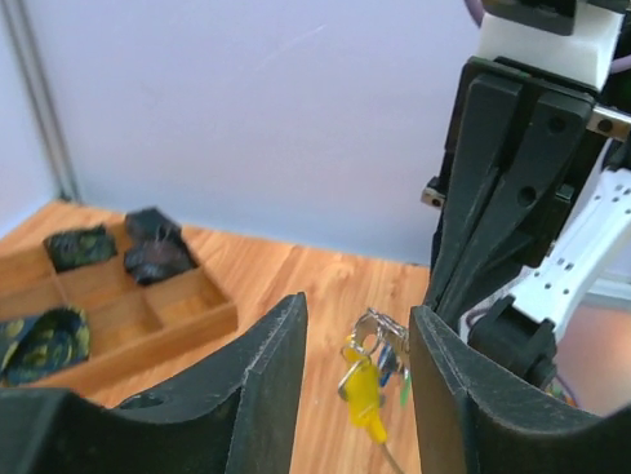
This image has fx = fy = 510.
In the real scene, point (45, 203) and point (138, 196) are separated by 157 millimeters, point to point.
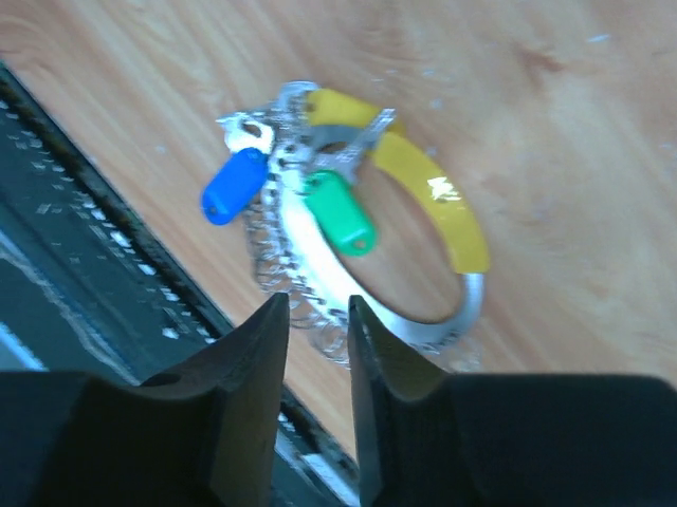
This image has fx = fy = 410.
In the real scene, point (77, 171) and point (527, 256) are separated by 248 millimeters, point to point.
